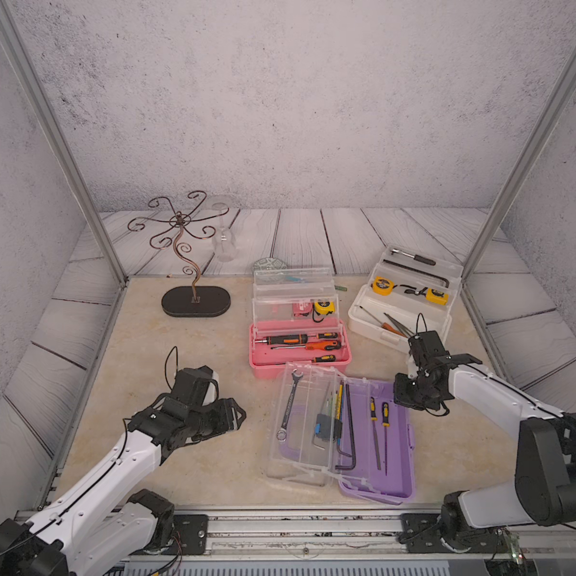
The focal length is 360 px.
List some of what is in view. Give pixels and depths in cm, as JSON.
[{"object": "pink toolbox with clear lid", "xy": [295, 318], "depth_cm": 102.9}, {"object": "white open toolbox", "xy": [410, 293], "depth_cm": 109.2}, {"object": "clear glass bottle", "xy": [224, 242], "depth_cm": 106.0}, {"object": "orange handle screwdriver", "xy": [314, 345], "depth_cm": 103.7}, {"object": "yellow tape measure", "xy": [438, 296], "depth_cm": 105.1}, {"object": "pliers in white box", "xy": [407, 332], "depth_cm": 107.4}]
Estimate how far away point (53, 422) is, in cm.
89.1
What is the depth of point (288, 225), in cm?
112.5
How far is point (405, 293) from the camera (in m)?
1.089
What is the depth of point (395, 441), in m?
0.866
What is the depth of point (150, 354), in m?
1.042
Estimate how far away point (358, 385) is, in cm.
90.7
